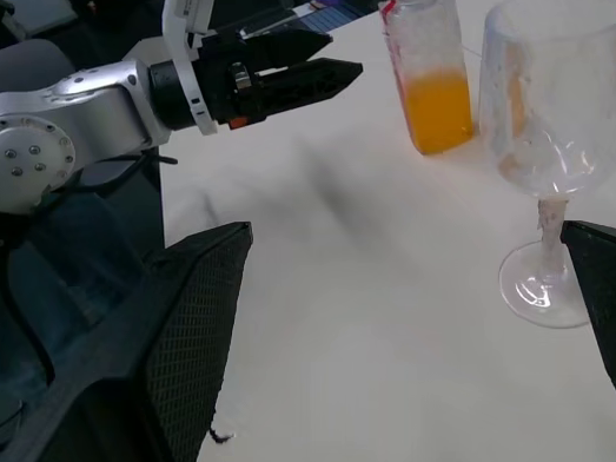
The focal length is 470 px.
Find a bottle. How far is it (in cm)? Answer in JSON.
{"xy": [419, 12], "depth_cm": 34.1}
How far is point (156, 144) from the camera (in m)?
0.33
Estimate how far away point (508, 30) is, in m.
0.20
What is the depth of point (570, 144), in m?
0.19
